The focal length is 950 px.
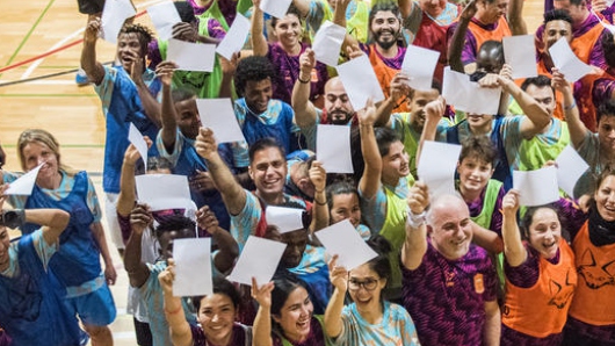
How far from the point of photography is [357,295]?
4525mm

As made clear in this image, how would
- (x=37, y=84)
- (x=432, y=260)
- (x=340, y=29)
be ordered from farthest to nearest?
(x=37, y=84), (x=340, y=29), (x=432, y=260)

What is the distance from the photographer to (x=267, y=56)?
6.58 meters

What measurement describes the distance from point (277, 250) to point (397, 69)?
2317 millimetres

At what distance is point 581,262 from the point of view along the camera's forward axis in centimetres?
488

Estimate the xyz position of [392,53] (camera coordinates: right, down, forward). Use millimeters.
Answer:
(573, -801, 6328)

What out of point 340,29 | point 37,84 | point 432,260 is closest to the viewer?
point 432,260

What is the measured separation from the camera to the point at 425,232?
15.0 feet

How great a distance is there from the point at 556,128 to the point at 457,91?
68cm

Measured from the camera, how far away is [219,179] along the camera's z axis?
5.01m

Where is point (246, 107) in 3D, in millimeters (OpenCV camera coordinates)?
(-378, -411, 5974)

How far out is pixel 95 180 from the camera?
821cm

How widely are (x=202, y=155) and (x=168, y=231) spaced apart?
435mm

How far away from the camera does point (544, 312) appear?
4.81 metres

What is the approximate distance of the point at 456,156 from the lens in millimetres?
4680

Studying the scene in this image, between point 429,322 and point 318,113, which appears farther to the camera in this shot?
point 318,113

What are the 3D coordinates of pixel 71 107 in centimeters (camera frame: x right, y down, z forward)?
(-225, -63, 931)

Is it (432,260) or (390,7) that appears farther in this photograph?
(390,7)

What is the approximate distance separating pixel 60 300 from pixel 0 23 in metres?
6.55

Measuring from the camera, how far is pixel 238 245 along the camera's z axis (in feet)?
16.8

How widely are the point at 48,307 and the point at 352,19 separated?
3.31m

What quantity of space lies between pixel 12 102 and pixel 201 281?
577 centimetres

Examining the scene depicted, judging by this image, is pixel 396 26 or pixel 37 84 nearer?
pixel 396 26
